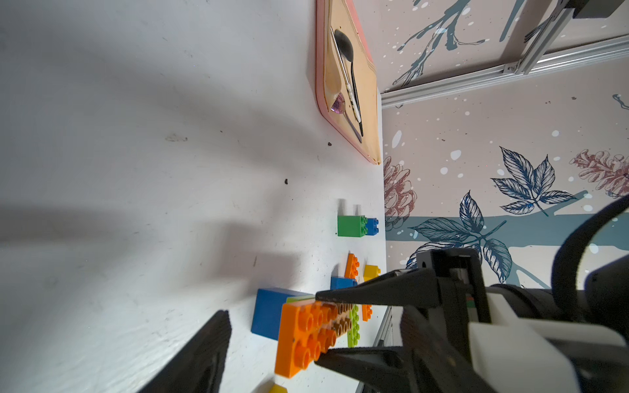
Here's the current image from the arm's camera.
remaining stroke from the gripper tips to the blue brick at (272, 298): 6.4 centimeters
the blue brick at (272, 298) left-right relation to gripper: left
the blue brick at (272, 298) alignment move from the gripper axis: 3.4 centimeters left / 6.8 centimeters down
